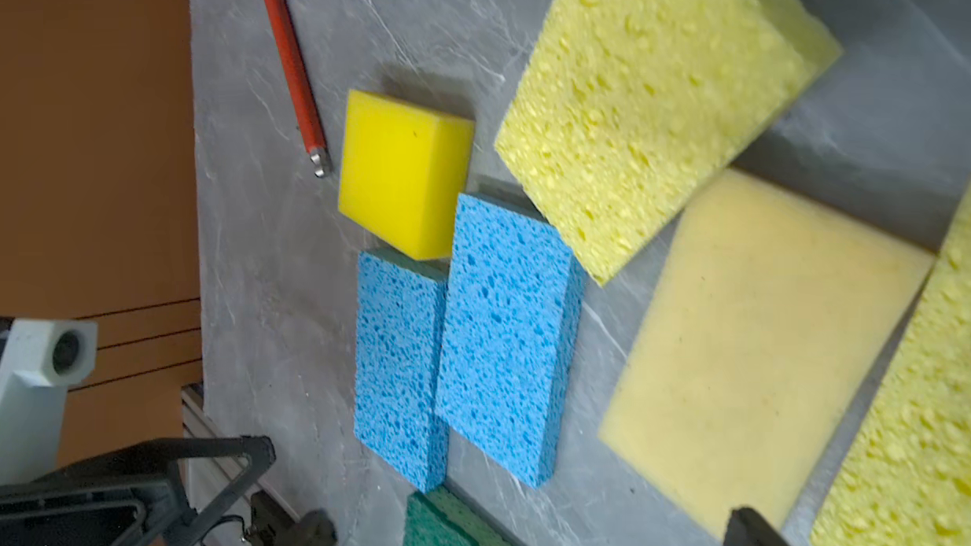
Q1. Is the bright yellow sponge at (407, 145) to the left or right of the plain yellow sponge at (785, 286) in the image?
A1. left

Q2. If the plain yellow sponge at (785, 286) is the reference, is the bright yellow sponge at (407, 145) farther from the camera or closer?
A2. farther

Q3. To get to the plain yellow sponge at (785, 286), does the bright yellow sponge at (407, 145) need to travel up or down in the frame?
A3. down

